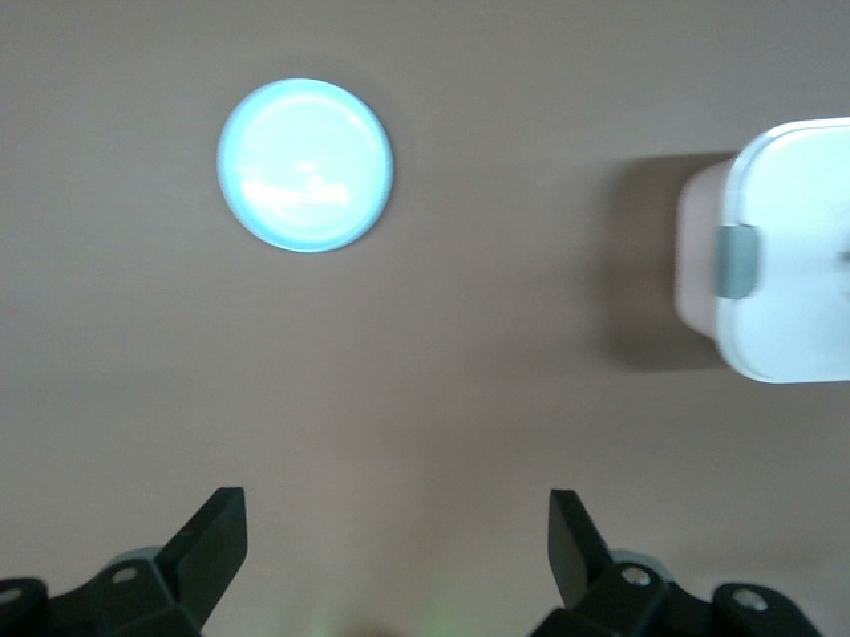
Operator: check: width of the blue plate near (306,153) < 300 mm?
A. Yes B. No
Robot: A. Yes
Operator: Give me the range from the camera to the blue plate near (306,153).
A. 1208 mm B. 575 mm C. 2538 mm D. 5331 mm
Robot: B. 575 mm
